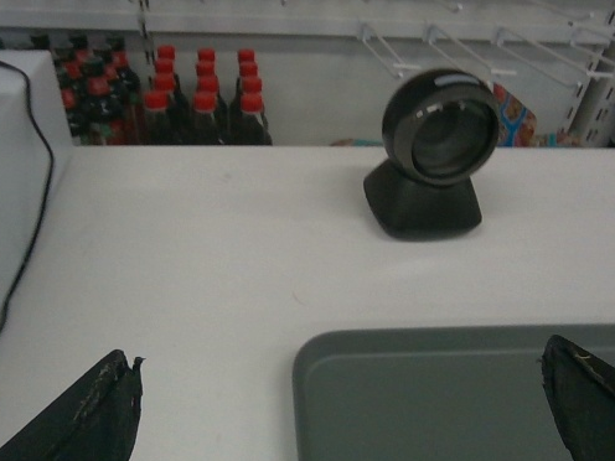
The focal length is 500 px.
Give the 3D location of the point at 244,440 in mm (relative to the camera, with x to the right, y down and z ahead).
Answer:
(-37, 123, 286)

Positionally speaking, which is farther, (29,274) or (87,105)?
(87,105)

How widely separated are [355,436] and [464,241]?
0.23m

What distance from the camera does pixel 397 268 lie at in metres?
0.42

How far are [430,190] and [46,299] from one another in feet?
1.04

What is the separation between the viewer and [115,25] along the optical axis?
0.91 metres

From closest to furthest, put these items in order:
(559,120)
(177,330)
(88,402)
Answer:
(88,402) < (177,330) < (559,120)

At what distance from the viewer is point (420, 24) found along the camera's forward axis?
96.4 cm

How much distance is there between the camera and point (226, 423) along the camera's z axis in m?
0.29

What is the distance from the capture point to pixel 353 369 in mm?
326

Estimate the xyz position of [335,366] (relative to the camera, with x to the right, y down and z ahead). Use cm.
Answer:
(1.8, 8.9, 32.6)

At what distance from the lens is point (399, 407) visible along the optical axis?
0.31 meters

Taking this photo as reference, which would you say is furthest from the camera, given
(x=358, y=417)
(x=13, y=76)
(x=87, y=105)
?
(x=87, y=105)

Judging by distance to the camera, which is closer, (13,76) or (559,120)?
(13,76)

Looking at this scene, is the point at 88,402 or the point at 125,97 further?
the point at 125,97

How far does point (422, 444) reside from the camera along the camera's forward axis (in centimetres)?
28.9

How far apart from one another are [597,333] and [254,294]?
0.809ft

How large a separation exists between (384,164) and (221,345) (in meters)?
0.23

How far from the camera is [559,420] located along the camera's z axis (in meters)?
0.10

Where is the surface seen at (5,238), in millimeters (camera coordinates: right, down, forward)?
(-214, 6, 346)

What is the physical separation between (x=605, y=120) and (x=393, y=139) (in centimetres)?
96.3

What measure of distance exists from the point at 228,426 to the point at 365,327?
122 mm

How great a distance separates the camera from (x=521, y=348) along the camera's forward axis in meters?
0.35
